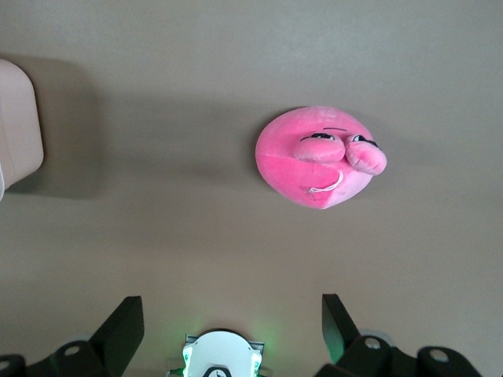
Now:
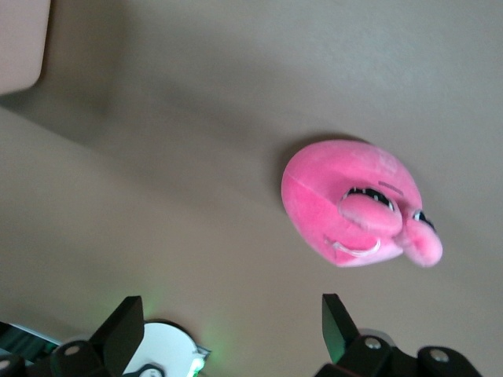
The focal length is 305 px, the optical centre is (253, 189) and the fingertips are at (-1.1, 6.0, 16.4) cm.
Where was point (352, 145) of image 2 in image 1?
[296, 111]
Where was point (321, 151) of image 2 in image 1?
[274, 125]
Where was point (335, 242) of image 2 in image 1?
[311, 188]
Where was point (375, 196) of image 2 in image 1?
[318, 136]
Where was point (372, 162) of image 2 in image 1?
[313, 116]
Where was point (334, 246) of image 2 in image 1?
[310, 191]
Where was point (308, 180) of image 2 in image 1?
[272, 149]
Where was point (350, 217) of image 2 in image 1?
[304, 158]
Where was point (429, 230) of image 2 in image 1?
[368, 144]
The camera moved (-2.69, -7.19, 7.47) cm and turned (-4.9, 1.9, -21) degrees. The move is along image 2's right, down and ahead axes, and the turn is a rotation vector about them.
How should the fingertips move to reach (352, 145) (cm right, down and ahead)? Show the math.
Same point in image 1: (296, 111)
Lens distortion: small
With the camera's turn undone = (296, 111) rotated by (4.9, -1.9, 21) degrees = (317, 103)
Shift in y = 103 - 145 = -42 px
Pixels from centre = 103 - 189 = -86 px
Depth = (focal length * move down - pixels from centre * move ahead) / shift = (305 * (-7.19) - (-86) * 7.47) / (-42) = (-2192.95 - (-642.42)) / (-42) = -1550.53 / (-42) = 36.9 cm
Right of the camera = (x - centre x) * depth / focal length = (352 - 253) * 36.9 / 305 = 12.0 cm
Down from the camera = (y - centre y) * depth / focal length = (145 - 189) * 36.9 / 305 = -5.3 cm
From the fingertips = (right, down, depth) - fingertips = (12.0, -5.3, 36.9) - (-1.1, 6.0, 16.4) = (13.1, -11.3, 20.5) cm
Between the fingers? no
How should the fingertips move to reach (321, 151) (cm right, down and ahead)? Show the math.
Same point in image 1: (274, 125)
Lens distortion: small
With the camera's turn undone = (274, 125) rotated by (4.9, -1.9, 21) degrees = (291, 108)
Shift in y = 108 - 151 = -43 px
Pixels from centre = 108 - 189 = -81 px
Depth = (focal length * move down - pixels from centre * move ahead) / shift = (305 * (-7.19) - (-81) * 7.47) / (-43) = (-2192.95 - (-605.07)) / (-43) = -1587.88 / (-43) = 36.9 cm
Right of the camera = (x - centre x) * depth / focal length = (321 - 253) * 36.9 / 305 = 8.2 cm
Down from the camera = (y - centre y) * depth / focal length = (151 - 189) * 36.9 / 305 = -4.6 cm
From the fingertips = (right, down, depth) - fingertips = (8.2, -4.6, 36.9) - (-1.1, 6.0, 16.4) = (9.3, -10.6, 20.5) cm
Between the fingers? no
